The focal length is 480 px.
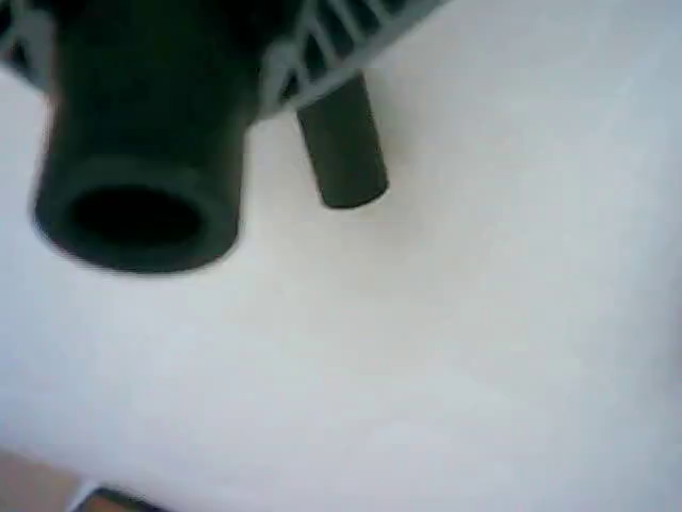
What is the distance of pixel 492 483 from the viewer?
0.793 ft

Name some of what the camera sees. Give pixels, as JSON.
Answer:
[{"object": "black sleeve", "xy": [139, 203]}]
